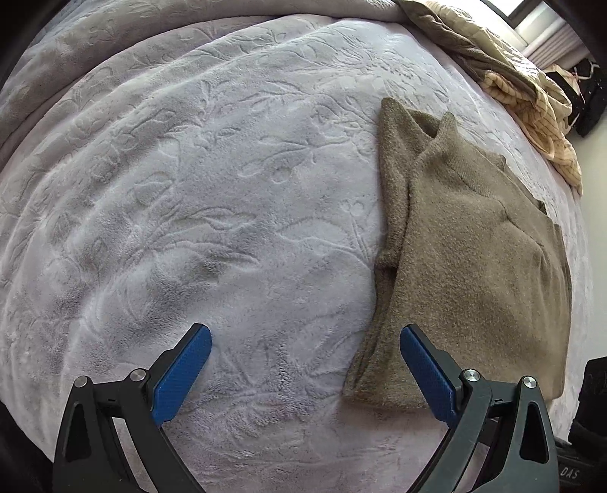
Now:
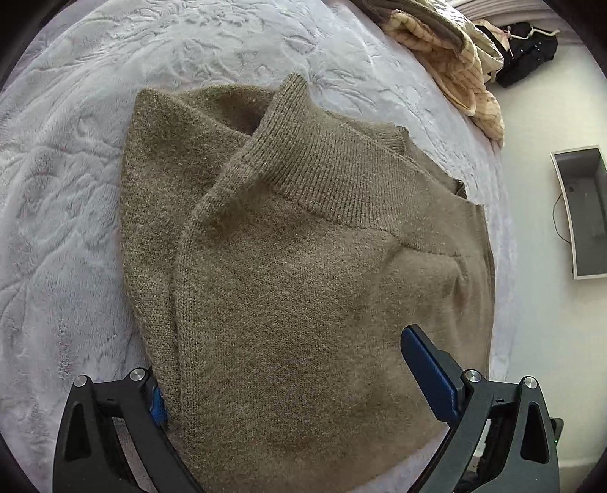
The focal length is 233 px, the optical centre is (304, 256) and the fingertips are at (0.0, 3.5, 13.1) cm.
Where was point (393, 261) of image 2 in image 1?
[503, 223]
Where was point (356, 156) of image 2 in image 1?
[479, 162]
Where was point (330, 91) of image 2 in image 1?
[460, 127]
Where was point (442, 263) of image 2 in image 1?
[533, 242]
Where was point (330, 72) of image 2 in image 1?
[458, 116]
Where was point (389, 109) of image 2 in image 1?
[493, 145]
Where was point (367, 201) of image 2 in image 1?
[487, 186]
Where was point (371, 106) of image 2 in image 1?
[482, 141]
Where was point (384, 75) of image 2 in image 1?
[487, 122]
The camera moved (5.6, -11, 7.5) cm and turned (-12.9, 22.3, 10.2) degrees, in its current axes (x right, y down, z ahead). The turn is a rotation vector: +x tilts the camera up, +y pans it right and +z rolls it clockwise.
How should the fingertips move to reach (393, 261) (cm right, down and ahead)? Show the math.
Match in image 1: (503, 223)
Lens distortion: too large to triangulate
Depth by eye ≈ 14.4 cm
Right of the camera ≈ 5.8 cm
Down from the camera ≈ 0.3 cm
From the fingertips = (right, down, depth) − fingertips = (5.8, 0.3, 14.4) − (0.0, 3.5, 13.1) = (5.8, -3.2, 1.3) cm
Would the fingertips close on that exact spot? no
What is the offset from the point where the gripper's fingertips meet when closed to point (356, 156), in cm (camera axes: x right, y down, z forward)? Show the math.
Match in image 1: (479, 162)
Lens distortion: too large to triangulate
Depth by eye ≈ 13.8 cm
Right of the camera ≈ 3.3 cm
Down from the camera ≈ -6.5 cm
From the fingertips = (right, down, depth) − fingertips = (3.3, -6.5, 13.8) − (0.0, 3.5, 13.1) = (3.3, -10.0, 0.7) cm
Would the fingertips close on that exact spot? no
